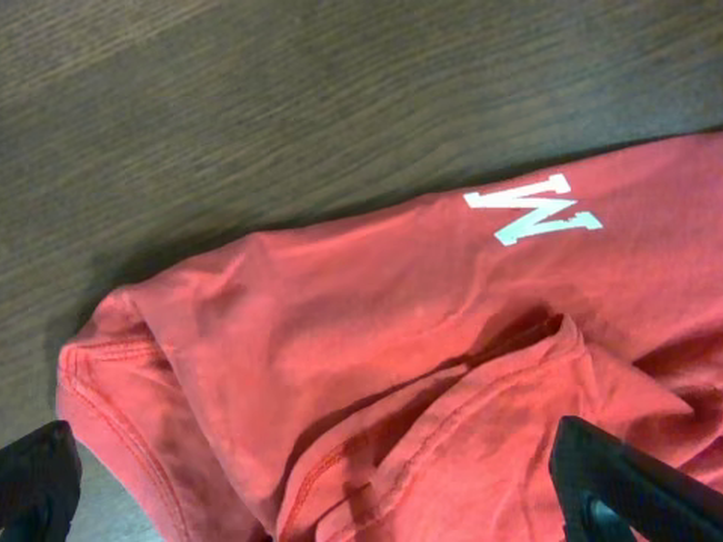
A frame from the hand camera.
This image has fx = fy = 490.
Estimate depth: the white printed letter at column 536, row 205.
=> ~20.7 centimeters.
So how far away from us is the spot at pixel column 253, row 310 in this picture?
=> ~19.4 centimeters.
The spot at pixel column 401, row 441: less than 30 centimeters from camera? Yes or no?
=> Yes.
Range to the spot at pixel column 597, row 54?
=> ~20.7 centimeters.
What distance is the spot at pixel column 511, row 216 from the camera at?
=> ~20.6 centimeters.
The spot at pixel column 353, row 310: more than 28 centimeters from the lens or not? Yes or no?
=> No.
